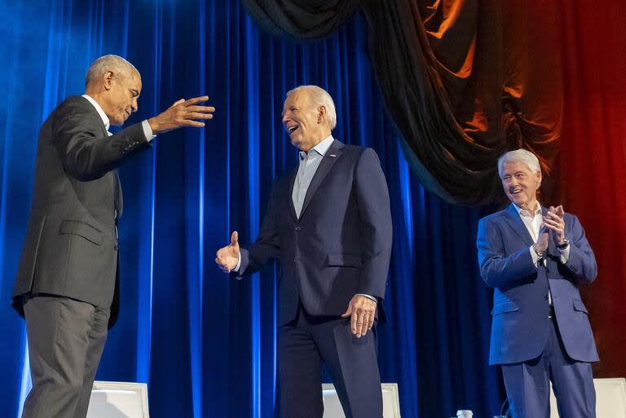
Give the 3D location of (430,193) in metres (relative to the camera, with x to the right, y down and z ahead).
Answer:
(0.75, -0.10, 4.50)

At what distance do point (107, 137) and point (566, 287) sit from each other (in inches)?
75.7

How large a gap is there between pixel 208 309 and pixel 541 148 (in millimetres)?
2456

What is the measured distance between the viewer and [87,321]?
206 cm

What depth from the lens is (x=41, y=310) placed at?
78.7 inches

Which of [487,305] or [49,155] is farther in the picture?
[487,305]

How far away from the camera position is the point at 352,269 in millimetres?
2316

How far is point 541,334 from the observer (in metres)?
2.76

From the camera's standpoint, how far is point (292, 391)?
2242 mm

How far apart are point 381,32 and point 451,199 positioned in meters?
1.16

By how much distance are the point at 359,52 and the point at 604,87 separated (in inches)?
69.6

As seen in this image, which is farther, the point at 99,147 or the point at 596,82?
the point at 596,82

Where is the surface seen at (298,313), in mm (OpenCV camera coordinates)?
(-47, 341, 2303)

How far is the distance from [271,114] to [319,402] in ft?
7.46

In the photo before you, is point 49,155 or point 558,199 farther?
point 558,199

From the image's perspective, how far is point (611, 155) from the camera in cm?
481

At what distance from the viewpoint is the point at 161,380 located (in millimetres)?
3537

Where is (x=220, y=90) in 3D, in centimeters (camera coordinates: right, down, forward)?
(-53, -68, 405)

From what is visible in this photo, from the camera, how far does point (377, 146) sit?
4492mm

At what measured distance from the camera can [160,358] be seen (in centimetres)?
356

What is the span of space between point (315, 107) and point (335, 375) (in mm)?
972

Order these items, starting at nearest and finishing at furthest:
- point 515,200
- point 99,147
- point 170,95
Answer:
point 99,147, point 515,200, point 170,95

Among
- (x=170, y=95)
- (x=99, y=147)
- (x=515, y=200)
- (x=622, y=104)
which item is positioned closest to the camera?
(x=99, y=147)
